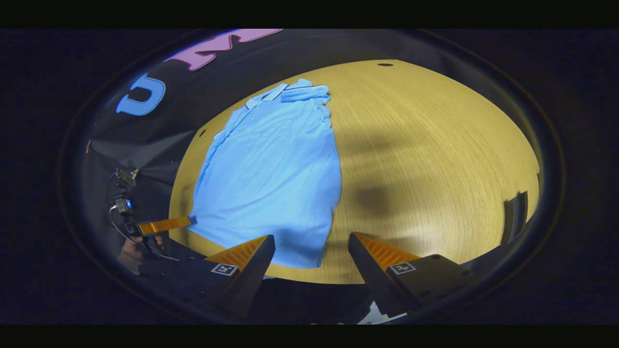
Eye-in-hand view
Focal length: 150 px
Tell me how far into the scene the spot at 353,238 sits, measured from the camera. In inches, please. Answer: 5.5 inches
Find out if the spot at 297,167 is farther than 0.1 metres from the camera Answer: yes
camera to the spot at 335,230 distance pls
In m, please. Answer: 0.173 metres
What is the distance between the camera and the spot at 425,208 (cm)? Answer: 13.6 centimetres
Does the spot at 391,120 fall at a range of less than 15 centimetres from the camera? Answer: no
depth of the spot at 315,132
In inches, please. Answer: 9.2 inches
